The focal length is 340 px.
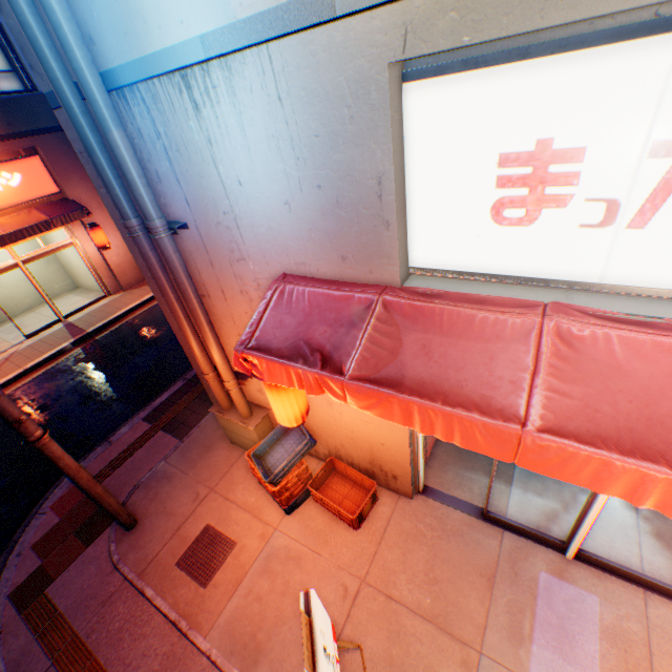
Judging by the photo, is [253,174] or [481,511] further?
[481,511]

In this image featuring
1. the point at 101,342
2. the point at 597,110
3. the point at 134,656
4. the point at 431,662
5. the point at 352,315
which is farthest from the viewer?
the point at 101,342

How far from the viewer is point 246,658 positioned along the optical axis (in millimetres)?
4062

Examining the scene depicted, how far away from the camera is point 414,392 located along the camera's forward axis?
2502 mm

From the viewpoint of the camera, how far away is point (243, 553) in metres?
5.03

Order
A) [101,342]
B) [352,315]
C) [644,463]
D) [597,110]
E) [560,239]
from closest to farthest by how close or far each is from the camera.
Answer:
[644,463] → [597,110] → [560,239] → [352,315] → [101,342]

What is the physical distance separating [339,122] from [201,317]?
3.12m

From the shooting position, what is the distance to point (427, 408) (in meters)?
2.39

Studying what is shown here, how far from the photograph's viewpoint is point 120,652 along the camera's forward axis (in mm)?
4309

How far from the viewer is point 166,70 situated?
118 inches

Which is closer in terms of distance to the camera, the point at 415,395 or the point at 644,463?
the point at 644,463

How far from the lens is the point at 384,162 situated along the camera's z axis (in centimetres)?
250

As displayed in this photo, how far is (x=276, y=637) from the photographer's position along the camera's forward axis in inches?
164

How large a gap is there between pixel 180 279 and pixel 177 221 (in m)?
0.72

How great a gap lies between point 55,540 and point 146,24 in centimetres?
740

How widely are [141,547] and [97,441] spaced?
3.44m

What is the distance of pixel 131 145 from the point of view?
11.5 ft

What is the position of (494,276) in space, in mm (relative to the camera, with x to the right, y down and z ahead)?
(1326, -498, 2818)

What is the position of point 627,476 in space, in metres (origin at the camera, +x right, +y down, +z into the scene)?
(1.63, 0.78, 1.88)

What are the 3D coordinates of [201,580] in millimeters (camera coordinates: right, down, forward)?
(-1940, 3511, 4832)

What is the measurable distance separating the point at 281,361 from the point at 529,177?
236 cm

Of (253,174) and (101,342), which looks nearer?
(253,174)

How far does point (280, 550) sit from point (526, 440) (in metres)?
4.34
